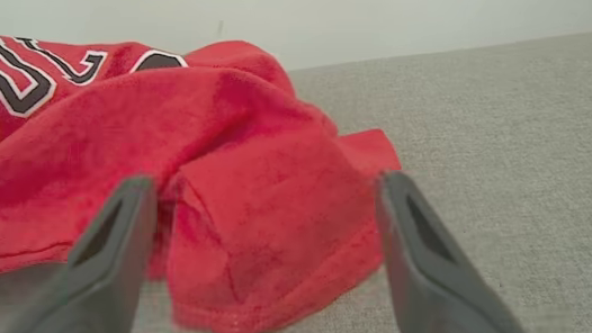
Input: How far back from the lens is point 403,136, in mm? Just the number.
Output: 312
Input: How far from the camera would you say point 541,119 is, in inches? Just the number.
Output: 12.3
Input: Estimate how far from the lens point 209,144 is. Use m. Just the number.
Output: 0.217
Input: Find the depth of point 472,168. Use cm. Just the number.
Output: 27.8
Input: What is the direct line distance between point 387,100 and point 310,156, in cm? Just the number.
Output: 16.6
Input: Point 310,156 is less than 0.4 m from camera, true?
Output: Yes.
